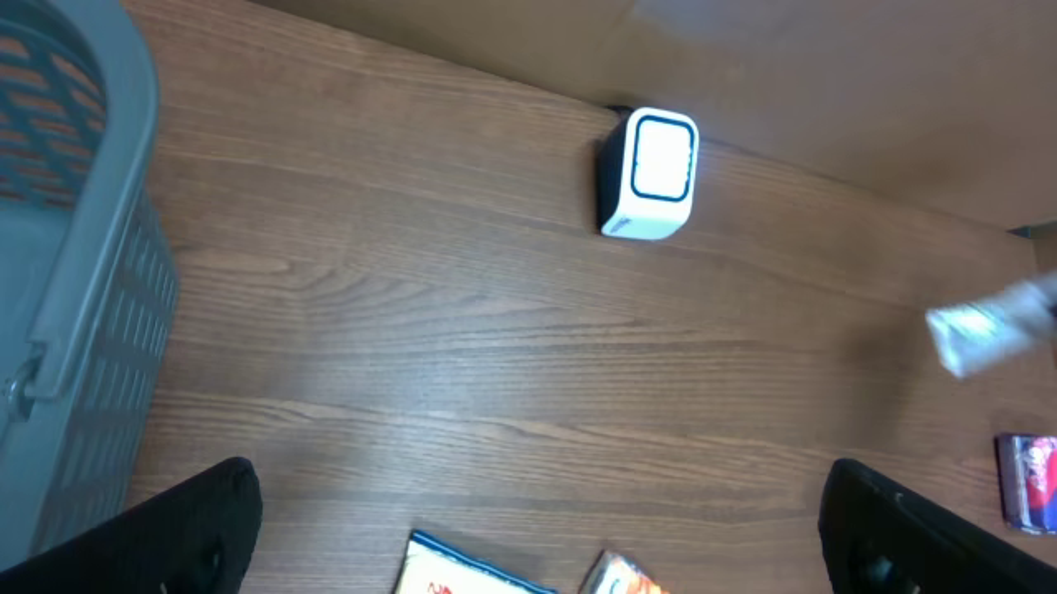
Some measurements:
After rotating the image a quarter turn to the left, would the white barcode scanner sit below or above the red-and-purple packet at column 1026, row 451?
Below
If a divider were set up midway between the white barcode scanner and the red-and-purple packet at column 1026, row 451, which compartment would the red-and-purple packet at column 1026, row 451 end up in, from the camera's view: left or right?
Right
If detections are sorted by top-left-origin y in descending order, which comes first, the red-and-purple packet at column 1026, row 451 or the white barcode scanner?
The red-and-purple packet
